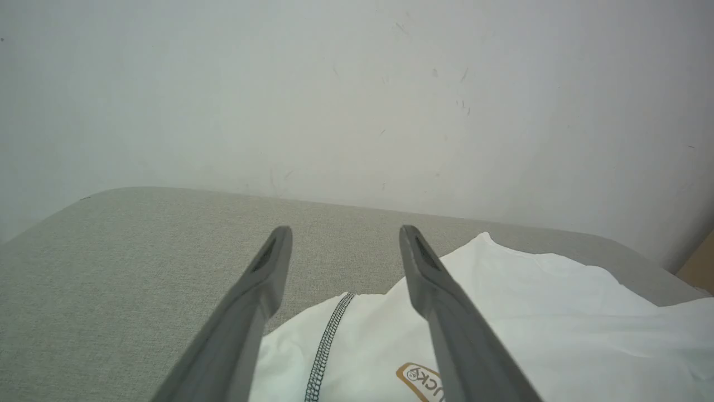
what depth is the surface at (121, 352) at
Answer:
8.1 inches
Camera-to-surface at (152, 130) range?
Answer:
22.7 inches
Is the distance from the camera to the surface at (610, 177) greater than the distance to the surface at (159, 75)?
Answer:
yes
what depth is the surface at (71, 333) at
Answer:
8.4 inches
Estimate the distance that separates the surface at (71, 333) and the surface at (610, 177).
Answer:
41.0 inches
